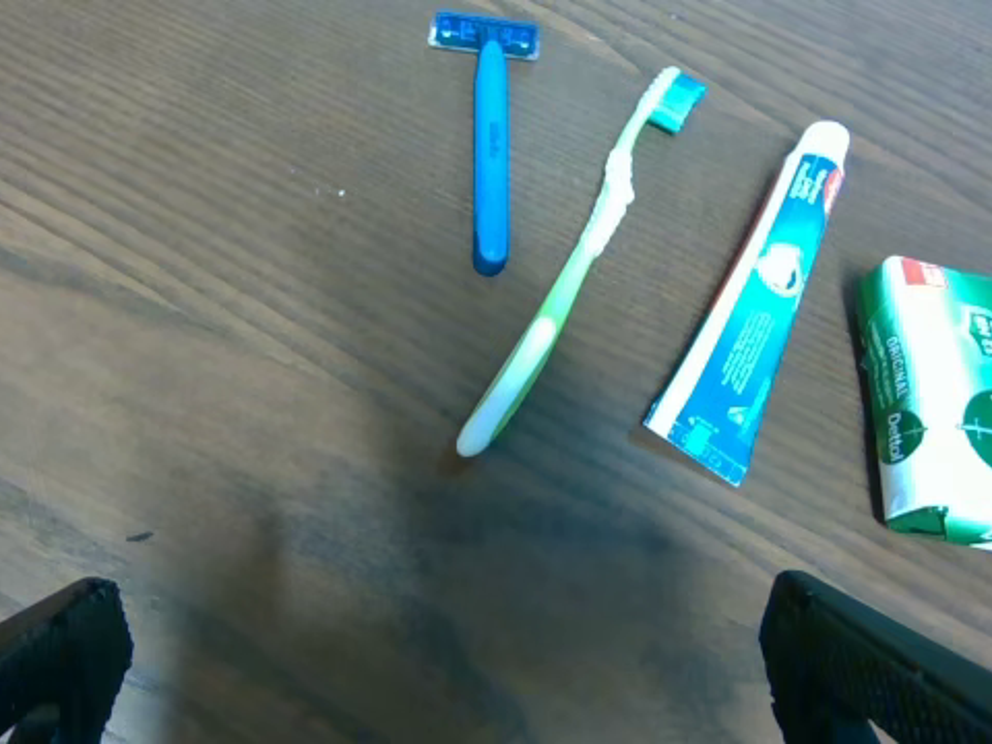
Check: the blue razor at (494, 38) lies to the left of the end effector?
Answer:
No
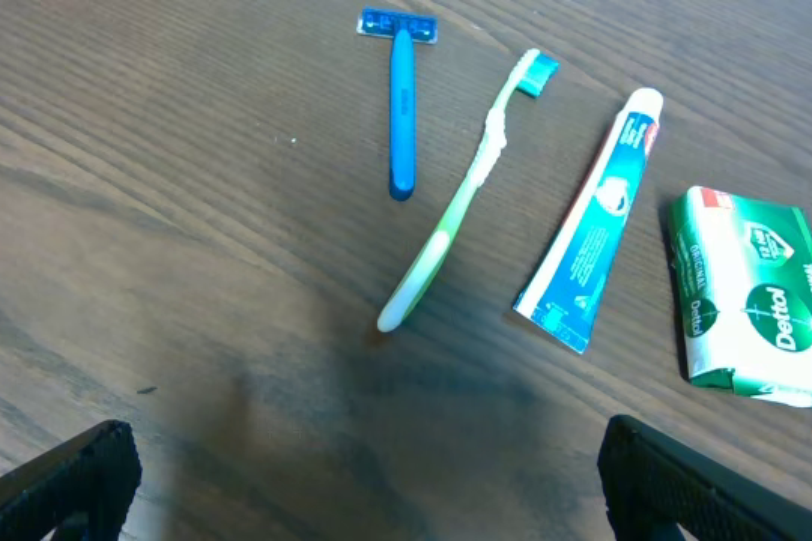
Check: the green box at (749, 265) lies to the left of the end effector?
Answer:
No
